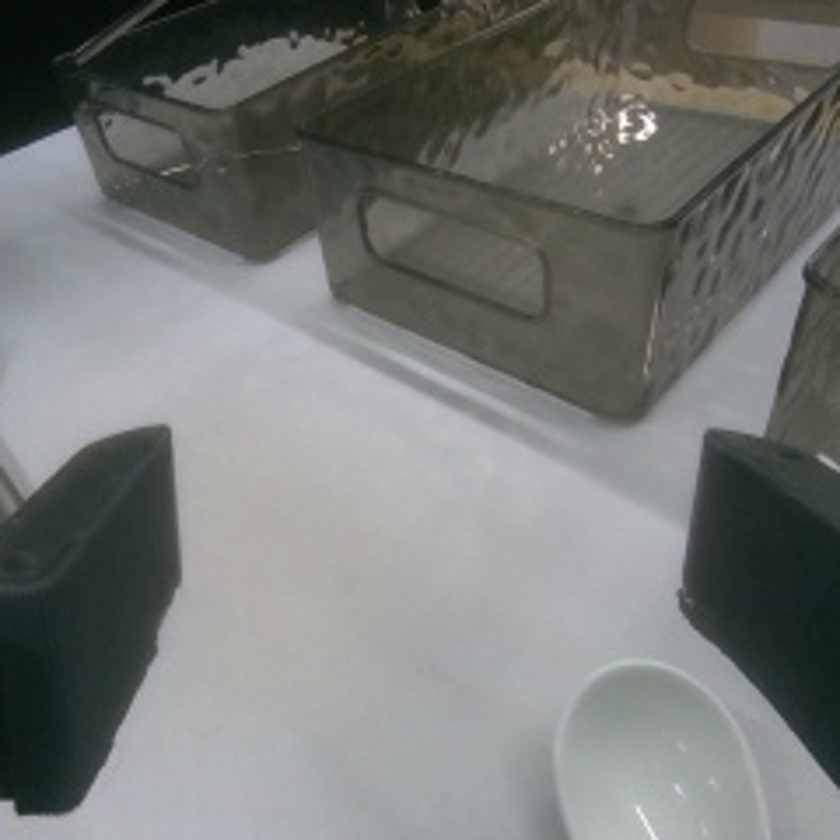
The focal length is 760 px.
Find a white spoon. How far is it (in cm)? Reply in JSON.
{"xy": [663, 757], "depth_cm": 16.8}
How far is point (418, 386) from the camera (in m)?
0.290
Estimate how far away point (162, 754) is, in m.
0.197
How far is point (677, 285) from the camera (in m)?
0.233
